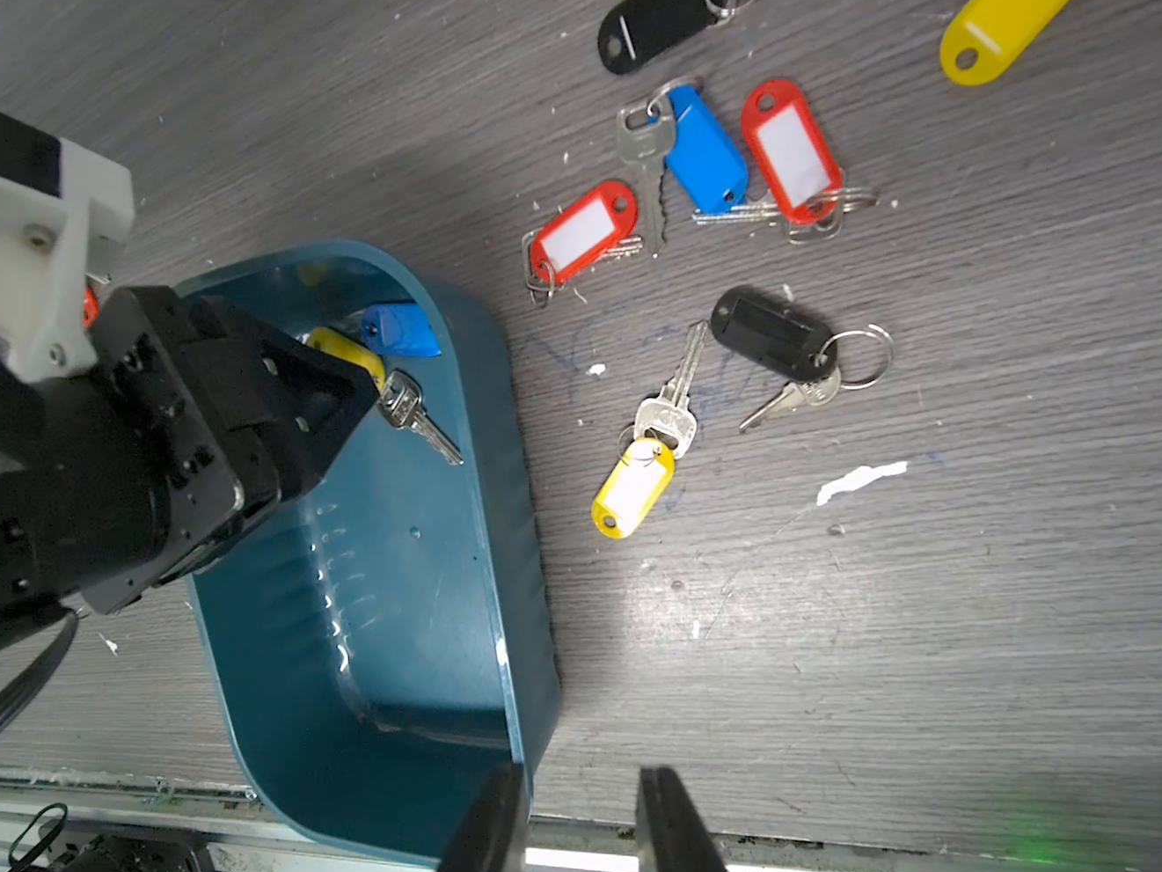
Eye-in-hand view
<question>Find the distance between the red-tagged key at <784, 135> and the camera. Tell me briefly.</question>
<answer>It's roughly 8.3 inches from the lens.</answer>
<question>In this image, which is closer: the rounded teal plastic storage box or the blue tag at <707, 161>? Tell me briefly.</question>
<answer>Looks like the blue tag.</answer>
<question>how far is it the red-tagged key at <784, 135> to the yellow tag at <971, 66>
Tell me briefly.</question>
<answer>About 2.3 inches apart.</answer>
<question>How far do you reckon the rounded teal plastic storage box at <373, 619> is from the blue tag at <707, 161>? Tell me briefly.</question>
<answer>10.7 inches</answer>
